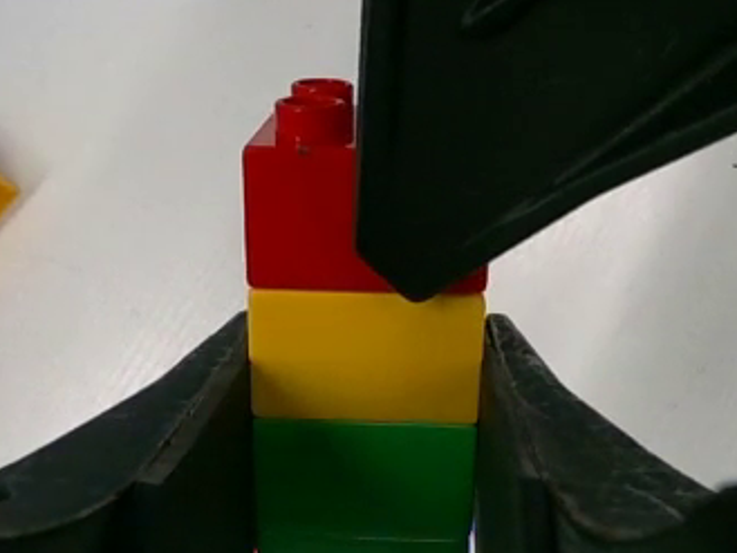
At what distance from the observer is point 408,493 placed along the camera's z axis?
126 mm

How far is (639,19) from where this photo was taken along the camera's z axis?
83mm

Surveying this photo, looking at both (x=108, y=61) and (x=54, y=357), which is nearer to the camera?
(x=54, y=357)

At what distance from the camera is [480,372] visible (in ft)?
0.40

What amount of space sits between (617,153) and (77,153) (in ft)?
1.08

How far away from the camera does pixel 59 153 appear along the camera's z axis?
382mm

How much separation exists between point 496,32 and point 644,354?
0.27 meters

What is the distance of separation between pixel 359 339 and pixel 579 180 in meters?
0.04

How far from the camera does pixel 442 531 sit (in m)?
0.13

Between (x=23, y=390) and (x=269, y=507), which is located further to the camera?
(x=23, y=390)

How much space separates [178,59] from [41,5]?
0.07m

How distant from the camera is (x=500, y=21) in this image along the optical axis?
8.5 centimetres

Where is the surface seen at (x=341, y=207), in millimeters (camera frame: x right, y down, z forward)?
(-3, -9, 111)

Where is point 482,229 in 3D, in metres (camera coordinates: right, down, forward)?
(0.013, -0.006, 0.102)

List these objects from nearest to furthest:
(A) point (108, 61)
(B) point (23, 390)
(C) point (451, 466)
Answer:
(C) point (451, 466) → (B) point (23, 390) → (A) point (108, 61)

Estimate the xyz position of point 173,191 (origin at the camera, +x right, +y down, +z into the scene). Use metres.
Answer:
(-0.082, -0.036, 0.371)

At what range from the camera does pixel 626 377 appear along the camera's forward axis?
33.2 centimetres

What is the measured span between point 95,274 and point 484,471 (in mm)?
282

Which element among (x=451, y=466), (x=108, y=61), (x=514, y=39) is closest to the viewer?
(x=514, y=39)

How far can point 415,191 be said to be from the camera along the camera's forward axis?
10.0 cm

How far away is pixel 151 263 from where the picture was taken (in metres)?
0.37

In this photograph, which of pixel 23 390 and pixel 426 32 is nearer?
pixel 426 32
